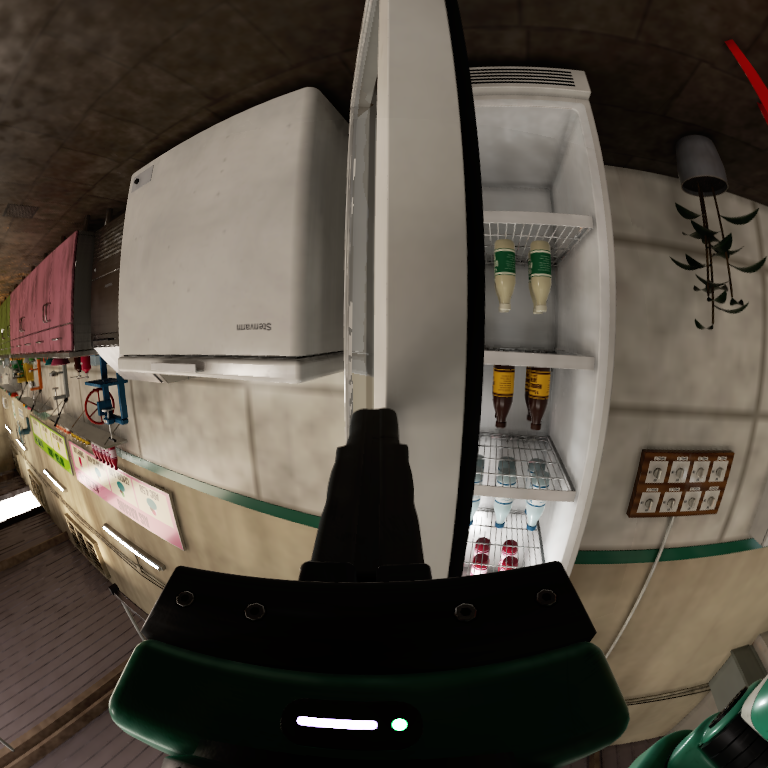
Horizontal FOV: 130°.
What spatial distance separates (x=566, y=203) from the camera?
0.823 metres

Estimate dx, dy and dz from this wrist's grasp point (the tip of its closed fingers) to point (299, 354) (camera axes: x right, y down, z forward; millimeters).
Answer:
(-191, -88, 597)

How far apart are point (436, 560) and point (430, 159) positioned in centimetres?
25.0

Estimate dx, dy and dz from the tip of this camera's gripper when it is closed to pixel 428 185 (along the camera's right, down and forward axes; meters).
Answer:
(0.029, -0.130, -0.002)

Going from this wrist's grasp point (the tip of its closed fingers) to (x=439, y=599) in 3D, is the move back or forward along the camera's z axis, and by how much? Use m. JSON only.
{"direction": "back", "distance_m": 0.116}

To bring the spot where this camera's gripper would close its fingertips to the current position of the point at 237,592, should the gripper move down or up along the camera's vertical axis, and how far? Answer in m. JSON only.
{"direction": "down", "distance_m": 0.020}

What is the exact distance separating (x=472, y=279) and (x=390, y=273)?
5.3cm

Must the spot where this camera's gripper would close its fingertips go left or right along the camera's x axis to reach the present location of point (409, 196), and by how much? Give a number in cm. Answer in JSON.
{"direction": "right", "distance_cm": 1.8}

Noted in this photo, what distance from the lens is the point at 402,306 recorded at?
17.4 centimetres

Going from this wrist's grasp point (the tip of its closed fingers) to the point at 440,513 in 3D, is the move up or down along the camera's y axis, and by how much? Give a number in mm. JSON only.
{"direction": "down", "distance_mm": 60}

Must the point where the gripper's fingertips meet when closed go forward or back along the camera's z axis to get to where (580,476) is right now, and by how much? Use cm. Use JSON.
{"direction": "forward", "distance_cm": 51.9}

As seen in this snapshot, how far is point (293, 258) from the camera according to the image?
0.725 metres

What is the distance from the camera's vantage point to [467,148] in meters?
0.175

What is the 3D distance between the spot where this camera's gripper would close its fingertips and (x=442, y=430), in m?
0.044

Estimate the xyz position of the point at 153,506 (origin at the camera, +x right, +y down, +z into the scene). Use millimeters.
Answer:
(-1836, 976, 2140)

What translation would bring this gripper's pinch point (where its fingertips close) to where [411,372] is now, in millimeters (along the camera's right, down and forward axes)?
(19, -26, 13)

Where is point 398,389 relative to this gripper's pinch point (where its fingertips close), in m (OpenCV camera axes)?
(0.012, -0.017, 0.014)

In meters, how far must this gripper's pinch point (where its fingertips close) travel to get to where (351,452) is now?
0.045

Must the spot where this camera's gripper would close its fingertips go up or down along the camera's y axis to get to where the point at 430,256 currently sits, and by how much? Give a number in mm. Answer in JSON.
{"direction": "up", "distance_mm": 88}

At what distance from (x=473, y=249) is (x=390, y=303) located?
0.065 m
